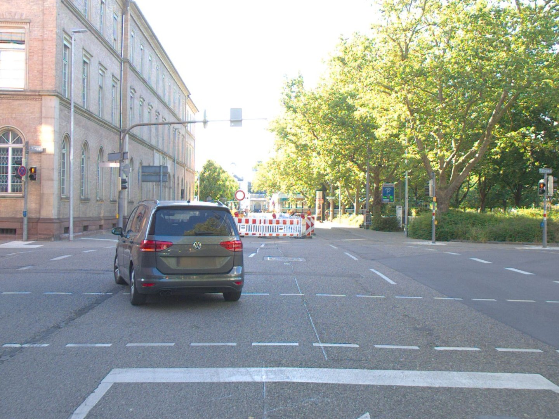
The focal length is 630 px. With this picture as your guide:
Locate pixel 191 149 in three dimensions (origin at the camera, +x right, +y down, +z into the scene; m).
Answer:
(-10.82, -7.06, 77.44)

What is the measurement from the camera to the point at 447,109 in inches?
1281

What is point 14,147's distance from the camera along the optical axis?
87.2 feet

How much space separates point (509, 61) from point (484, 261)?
11627 mm

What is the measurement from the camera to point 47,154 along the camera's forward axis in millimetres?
26392

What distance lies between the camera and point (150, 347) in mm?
6910

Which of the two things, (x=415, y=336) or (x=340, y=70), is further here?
(x=340, y=70)

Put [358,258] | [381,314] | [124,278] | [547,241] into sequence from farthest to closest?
[547,241] → [358,258] → [124,278] → [381,314]

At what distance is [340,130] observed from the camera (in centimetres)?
4927

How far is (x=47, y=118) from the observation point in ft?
86.6

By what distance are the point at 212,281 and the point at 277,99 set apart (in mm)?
45107

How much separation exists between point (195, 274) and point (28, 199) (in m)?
19.5

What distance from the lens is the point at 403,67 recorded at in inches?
1223

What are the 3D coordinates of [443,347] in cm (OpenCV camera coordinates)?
(187, 150, 714)

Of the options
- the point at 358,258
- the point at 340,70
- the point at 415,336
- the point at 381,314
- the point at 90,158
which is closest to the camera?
the point at 415,336

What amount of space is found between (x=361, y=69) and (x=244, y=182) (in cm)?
885

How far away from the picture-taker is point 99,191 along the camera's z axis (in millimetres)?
34761

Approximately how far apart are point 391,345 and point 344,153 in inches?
1713

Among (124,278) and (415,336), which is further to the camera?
(124,278)

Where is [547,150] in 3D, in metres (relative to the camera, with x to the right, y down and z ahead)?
(15.44, -3.22, 36.07)

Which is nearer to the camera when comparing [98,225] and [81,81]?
[81,81]

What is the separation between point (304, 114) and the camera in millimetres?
53182

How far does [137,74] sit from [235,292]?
3515 cm
